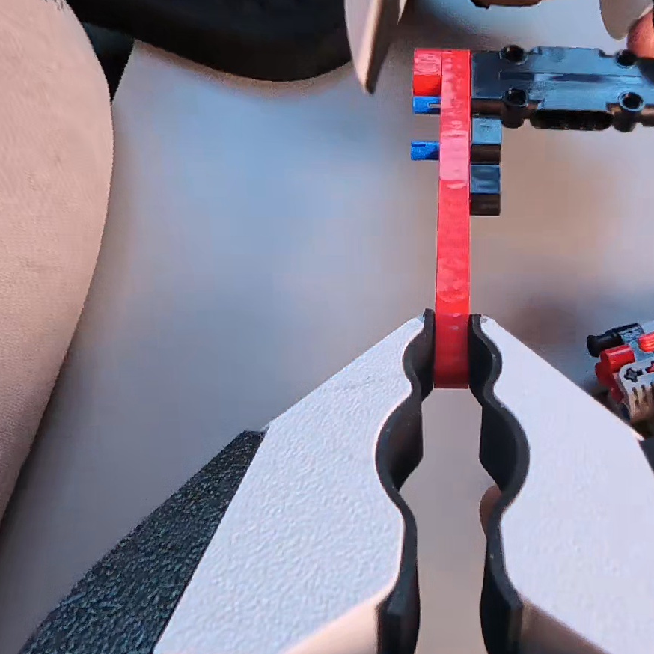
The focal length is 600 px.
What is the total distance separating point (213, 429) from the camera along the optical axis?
20.8 cm

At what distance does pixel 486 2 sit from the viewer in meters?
0.264

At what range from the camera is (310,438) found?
0.096 metres

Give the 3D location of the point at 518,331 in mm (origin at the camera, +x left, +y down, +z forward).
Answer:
(-69, 2, 203)

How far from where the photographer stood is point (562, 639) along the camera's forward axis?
0.060m

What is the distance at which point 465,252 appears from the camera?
5.64 inches

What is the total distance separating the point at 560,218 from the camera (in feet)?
0.737

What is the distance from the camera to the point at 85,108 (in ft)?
0.883

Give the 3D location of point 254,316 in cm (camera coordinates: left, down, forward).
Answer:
(2.2, -0.2, 22.8)

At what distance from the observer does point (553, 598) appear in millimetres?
63

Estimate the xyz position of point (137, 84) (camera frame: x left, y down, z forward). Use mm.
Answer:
(77, -106, 307)

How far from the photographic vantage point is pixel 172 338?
230mm
